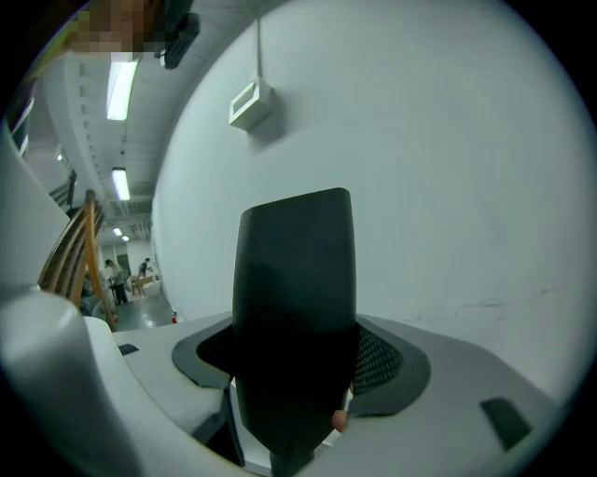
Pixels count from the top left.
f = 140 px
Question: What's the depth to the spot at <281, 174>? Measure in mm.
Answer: I'd say 226 millimetres.

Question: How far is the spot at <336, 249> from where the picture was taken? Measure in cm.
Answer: Close to 8.2 centimetres.

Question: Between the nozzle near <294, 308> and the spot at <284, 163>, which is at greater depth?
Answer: The spot at <284, 163> is the more distant one.

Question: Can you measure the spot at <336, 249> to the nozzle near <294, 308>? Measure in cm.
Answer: Approximately 4.3 centimetres.

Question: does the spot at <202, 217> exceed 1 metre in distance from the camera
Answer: No.

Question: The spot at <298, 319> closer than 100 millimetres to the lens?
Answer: Yes.

